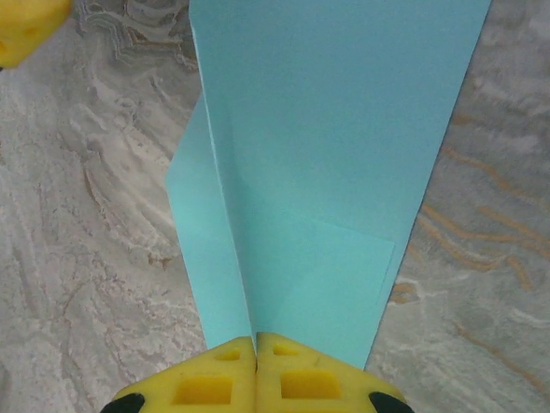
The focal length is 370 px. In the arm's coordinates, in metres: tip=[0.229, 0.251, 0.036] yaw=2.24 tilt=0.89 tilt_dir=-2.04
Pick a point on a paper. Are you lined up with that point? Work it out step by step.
Paper: at (331, 88)
Where the gripper would land if lowered straight down: (289, 351)
Gap right in the image ≈ 0.023 m
Gap up in the image ≈ 0.087 m
Image right, in the arm's axes = (cos(yaw), sin(yaw)) = (cos(2.24), sin(2.24)) = (-0.620, 0.784)
Image up, in the arm's axes = (-sin(yaw), cos(yaw)) = (-0.784, -0.620)
Move = gap right * image right + gap up * image up = 0.023 * (-0.620, 0.784) + 0.087 * (-0.784, -0.620) = (-0.082, -0.036) m
Target = tip + move = (0.229, 0.251) + (-0.082, -0.036) = (0.147, 0.215) m
Distance to move = sqrt((-0.082)^2 + (-0.036)^2) = 0.090 m
Lined up (within 0.02 m)? 0.090 >= 0.02, so no
